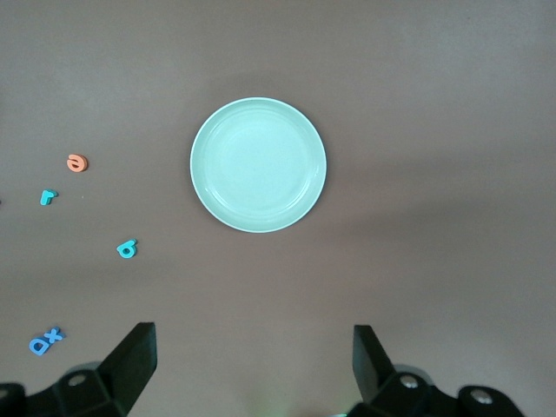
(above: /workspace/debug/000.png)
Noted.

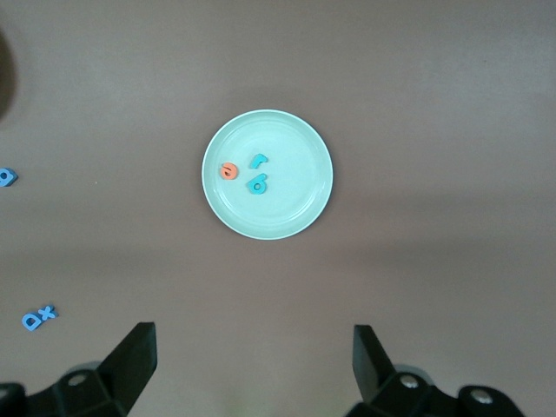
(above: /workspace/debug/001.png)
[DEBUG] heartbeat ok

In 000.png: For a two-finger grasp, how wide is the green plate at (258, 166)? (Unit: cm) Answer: 19.9 centimeters
